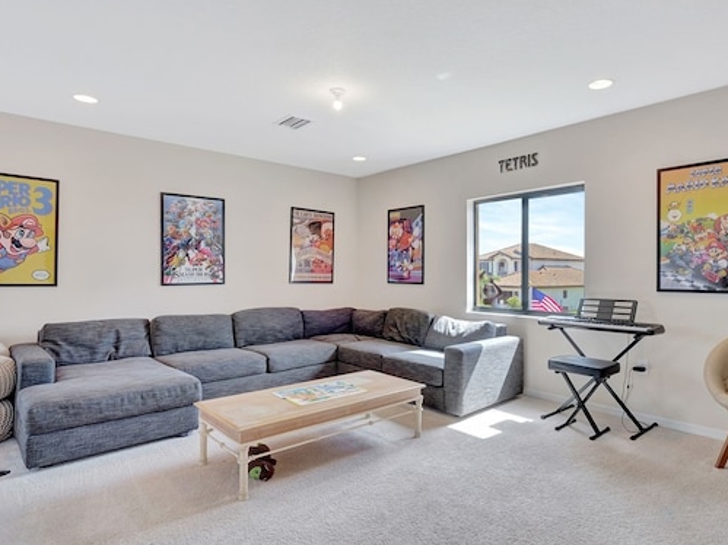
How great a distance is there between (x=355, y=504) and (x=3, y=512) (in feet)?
5.98

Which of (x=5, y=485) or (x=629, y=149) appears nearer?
(x=5, y=485)

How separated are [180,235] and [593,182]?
4.21 m

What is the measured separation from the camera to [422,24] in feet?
8.08

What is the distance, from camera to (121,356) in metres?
4.28

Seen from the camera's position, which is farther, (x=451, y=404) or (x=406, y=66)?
(x=451, y=404)

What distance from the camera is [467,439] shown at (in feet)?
10.9

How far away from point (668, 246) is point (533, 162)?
5.03ft

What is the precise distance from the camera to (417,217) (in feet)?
18.4

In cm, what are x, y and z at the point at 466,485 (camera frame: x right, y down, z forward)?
(61, 127, 260)

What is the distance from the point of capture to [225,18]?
250 cm

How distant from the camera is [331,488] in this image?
2634 mm

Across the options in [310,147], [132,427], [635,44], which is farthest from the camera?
[310,147]

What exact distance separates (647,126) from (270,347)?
4.13 meters

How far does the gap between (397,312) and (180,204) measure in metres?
2.70

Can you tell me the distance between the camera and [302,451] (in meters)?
3.20

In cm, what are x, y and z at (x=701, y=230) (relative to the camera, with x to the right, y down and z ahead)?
(260, -32, 324)

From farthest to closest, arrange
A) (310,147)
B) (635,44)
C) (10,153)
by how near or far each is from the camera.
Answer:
(310,147)
(10,153)
(635,44)

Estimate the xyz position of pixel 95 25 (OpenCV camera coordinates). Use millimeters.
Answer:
(-1475, -1368, 2622)

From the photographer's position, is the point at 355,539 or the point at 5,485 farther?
the point at 5,485

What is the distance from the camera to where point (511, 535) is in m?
2.10

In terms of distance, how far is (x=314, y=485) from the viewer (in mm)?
2680

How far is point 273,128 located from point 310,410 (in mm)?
2769
